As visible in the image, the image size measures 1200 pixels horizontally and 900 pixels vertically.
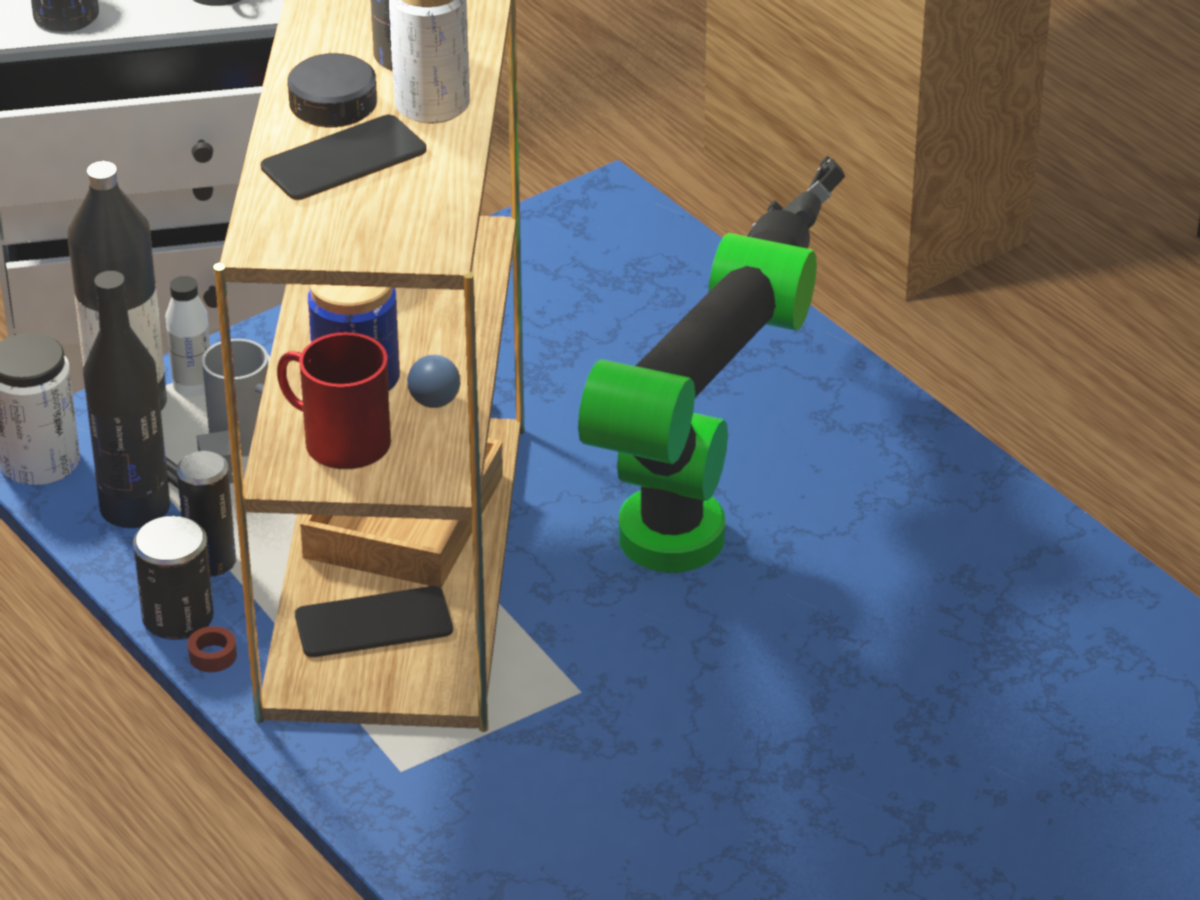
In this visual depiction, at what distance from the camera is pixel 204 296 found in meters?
4.678

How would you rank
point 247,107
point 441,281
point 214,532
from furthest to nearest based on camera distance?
point 247,107
point 214,532
point 441,281

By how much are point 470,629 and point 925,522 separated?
51.5 cm

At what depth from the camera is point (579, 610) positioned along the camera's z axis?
3.637 m

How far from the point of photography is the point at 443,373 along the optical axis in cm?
340.1

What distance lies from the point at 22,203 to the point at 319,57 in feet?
3.918

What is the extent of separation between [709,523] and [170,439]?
2.020 feet

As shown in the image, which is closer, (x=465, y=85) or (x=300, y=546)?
(x=465, y=85)

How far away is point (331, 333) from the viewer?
133.24 inches

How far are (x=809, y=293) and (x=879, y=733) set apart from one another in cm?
49.5

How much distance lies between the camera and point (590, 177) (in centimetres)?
424.2

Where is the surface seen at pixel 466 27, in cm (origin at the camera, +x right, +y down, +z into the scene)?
(-12.5, -39.6, 329.0)

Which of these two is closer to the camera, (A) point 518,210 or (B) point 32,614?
(A) point 518,210

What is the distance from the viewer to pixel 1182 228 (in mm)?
5440

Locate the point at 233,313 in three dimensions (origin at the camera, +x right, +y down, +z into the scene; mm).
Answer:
(-494, -184, 4733)

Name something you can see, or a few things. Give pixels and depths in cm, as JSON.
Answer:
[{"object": "can", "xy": [209, 505], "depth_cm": 361.2}]

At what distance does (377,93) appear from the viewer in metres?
3.372

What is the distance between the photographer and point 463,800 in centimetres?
342.3
